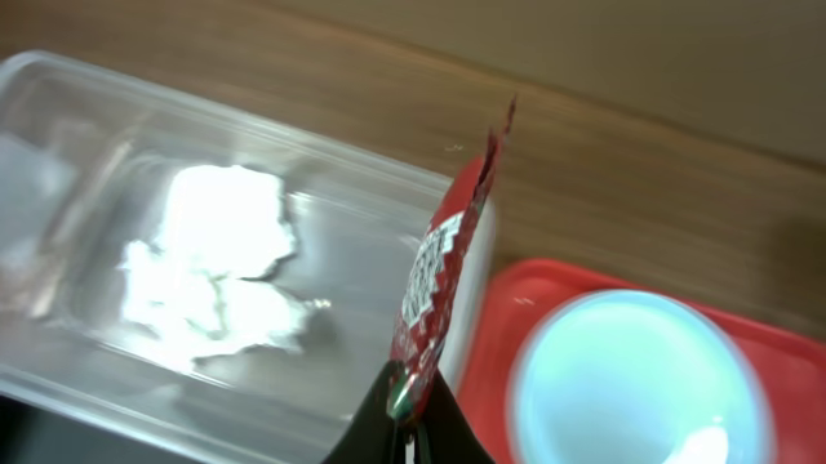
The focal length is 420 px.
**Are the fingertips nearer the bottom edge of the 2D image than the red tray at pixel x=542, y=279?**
Yep.

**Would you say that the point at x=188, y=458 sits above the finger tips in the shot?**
Nope.

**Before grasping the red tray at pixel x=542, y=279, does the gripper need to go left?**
nope

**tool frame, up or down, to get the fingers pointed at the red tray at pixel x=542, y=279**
The gripper should go down.

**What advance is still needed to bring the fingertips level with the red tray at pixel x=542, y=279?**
I'd say 8.5 inches.

